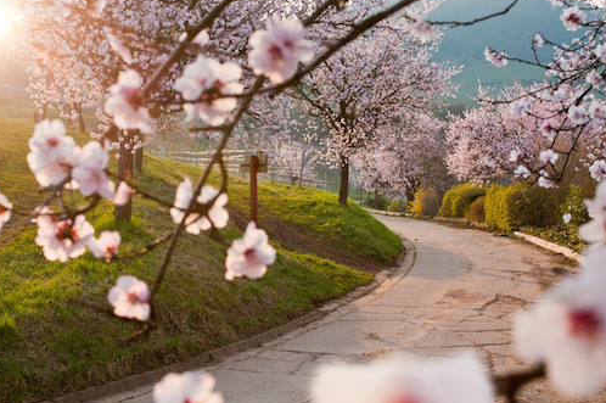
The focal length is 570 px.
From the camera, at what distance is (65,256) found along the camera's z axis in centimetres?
164

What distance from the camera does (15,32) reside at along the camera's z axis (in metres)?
9.00

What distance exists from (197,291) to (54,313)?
191cm

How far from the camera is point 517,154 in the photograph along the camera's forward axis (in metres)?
5.44

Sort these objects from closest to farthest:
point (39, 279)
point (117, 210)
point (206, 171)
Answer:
point (206, 171) < point (39, 279) < point (117, 210)

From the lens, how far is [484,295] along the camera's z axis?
371 inches

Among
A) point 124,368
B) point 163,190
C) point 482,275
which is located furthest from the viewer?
point 163,190

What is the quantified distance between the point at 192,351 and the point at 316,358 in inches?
55.1

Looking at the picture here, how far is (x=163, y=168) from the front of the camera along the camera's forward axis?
21.1 metres

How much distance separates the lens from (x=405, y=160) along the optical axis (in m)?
35.4

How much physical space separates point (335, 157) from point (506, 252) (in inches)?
291

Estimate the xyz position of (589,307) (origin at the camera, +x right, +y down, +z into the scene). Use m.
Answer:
(0.30, 0.11, 0.60)

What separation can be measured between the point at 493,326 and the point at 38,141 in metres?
6.99

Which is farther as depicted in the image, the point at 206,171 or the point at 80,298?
the point at 80,298

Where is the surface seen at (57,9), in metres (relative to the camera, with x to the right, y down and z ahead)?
(-1.18, -0.93, 2.74)

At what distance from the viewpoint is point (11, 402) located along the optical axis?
4814 millimetres

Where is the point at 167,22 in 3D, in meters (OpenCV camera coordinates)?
(-2.06, -2.72, 8.67)

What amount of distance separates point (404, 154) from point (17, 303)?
30595 mm

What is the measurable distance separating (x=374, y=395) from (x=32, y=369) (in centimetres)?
543

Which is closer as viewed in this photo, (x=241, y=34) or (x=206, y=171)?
(x=206, y=171)

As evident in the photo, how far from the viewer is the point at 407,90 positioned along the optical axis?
1931 cm

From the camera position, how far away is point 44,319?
5.77 meters

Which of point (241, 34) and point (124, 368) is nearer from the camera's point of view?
point (124, 368)
